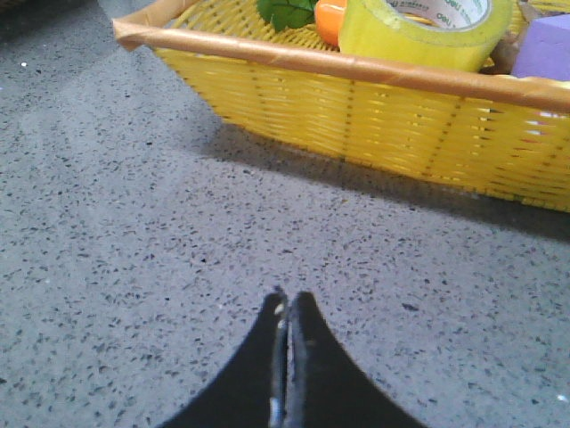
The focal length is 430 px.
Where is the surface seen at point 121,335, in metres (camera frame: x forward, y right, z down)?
(0.150, -0.057, 0.045)

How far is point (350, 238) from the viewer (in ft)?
0.655

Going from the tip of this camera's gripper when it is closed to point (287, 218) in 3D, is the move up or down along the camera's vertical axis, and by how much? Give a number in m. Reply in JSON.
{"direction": "up", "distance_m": 0.025}

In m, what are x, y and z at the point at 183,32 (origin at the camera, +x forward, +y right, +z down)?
(0.191, -0.046, -0.075)

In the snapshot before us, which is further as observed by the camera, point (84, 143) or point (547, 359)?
point (84, 143)

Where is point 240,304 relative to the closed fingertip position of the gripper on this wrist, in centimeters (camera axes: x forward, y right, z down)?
(4.8, -1.9, 0.6)

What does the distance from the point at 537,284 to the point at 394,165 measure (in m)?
0.085

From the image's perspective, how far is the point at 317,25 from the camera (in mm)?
379

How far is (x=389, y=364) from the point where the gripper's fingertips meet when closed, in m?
0.053

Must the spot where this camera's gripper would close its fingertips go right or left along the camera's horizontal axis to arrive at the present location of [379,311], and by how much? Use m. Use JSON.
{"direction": "right", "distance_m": 0.034}

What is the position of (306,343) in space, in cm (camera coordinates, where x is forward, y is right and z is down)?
(8.7, 0.4, 2.8)

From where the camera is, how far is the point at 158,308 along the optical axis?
0.160 m

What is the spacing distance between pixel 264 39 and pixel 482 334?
276mm

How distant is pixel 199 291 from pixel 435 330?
90 millimetres

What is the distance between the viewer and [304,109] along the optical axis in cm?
21.0

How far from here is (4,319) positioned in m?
0.151

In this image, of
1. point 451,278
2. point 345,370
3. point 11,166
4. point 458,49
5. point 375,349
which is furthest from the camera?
point 458,49

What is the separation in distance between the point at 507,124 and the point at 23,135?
24.3cm

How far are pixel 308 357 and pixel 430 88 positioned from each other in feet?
0.411

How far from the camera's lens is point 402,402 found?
140 millimetres

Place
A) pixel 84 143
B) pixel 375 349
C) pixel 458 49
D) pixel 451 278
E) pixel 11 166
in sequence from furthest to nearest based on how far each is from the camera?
pixel 458 49
pixel 84 143
pixel 11 166
pixel 451 278
pixel 375 349

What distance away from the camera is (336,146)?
0.231 meters

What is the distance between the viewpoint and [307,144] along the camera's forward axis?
0.241 meters

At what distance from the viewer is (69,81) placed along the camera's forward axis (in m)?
0.300

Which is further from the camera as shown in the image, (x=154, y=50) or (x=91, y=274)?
(x=154, y=50)

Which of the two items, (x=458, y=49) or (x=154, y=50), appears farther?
(x=458, y=49)

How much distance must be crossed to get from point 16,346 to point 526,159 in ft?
0.690
